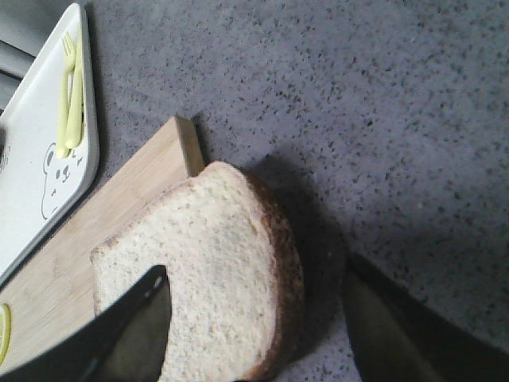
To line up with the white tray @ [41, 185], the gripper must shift left.
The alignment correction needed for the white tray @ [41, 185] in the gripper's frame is 234 millimeters to the left and 83 millimeters down.
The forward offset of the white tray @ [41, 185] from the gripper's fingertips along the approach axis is 301 millimeters.
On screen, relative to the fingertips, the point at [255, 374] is lower.
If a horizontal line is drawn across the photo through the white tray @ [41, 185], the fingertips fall below it.
